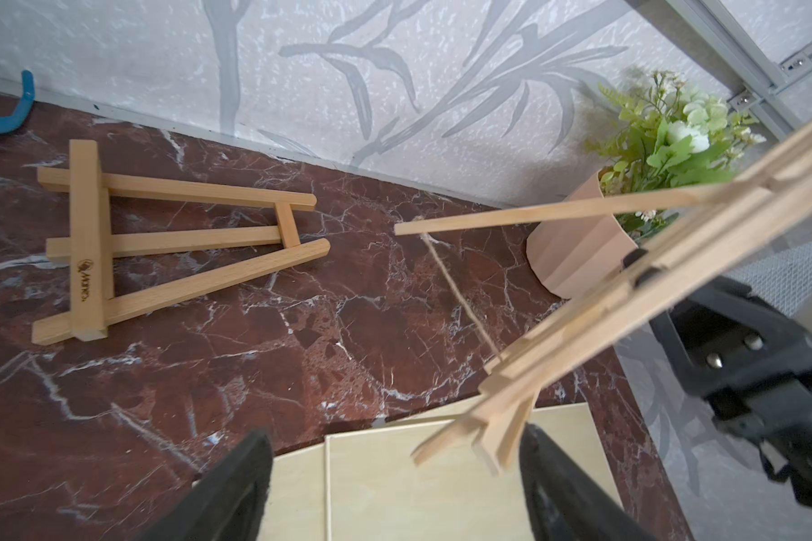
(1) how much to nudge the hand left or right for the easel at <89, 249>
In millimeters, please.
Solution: 271 mm left
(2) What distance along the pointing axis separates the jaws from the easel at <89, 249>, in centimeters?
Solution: 18.7 cm
